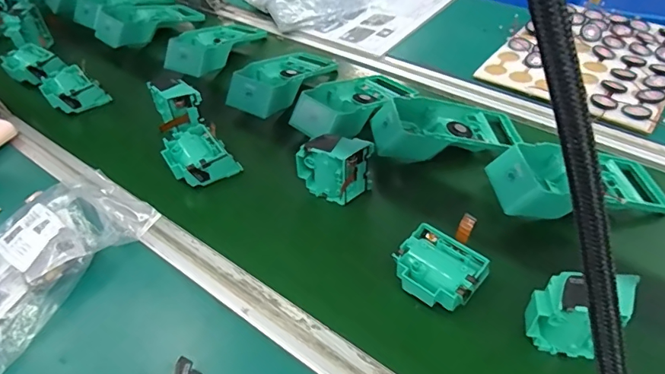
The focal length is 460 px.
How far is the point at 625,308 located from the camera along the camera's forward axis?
352 mm

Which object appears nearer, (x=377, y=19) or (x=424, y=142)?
(x=424, y=142)

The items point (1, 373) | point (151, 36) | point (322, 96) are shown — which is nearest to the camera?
point (1, 373)

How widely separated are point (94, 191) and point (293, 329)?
30.1cm

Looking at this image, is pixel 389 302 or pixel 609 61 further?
pixel 609 61

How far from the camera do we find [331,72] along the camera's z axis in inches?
28.99

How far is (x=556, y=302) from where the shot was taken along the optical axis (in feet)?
1.182

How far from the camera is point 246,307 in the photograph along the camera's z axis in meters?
0.439

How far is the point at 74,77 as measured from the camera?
0.704 metres

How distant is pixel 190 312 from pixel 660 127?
0.611 meters

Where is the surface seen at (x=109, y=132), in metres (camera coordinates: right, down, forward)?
(-0.358, -0.087, 0.735)

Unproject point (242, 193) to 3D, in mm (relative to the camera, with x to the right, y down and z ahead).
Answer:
(-114, 8, 578)

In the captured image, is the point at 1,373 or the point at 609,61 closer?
the point at 1,373

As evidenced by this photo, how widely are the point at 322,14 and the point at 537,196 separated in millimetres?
549

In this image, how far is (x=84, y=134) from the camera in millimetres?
721

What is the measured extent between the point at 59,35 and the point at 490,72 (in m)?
0.776

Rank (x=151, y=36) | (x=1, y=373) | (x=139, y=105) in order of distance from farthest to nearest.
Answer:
(x=151, y=36) → (x=139, y=105) → (x=1, y=373)

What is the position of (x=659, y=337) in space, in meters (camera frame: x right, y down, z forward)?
(0.295, 0.136, 0.413)

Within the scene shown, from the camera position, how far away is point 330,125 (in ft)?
1.919

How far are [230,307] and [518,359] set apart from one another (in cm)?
26.3

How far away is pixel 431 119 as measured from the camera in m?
0.615

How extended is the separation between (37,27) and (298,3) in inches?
18.76

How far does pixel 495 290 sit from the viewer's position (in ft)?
1.454
